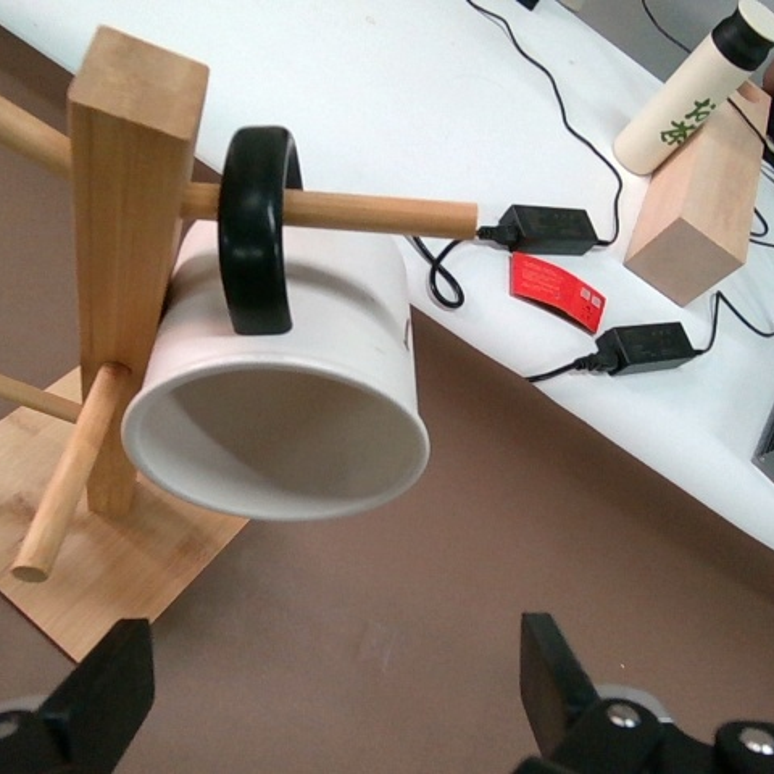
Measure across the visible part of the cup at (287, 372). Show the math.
Physical span ≈ 7.9 cm
Endpoints: (147, 369), (414, 375)
Span in the image = √((414 − 147)² + (375 − 369)²) = 267 px
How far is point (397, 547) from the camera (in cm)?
47.6
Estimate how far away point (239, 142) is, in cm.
16.4
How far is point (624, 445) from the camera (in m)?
0.622
